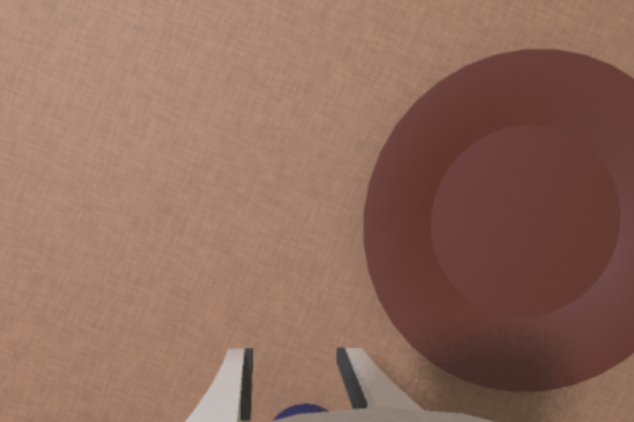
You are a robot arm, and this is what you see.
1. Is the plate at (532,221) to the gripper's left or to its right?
right
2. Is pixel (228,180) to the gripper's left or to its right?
left
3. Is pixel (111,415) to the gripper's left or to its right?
left
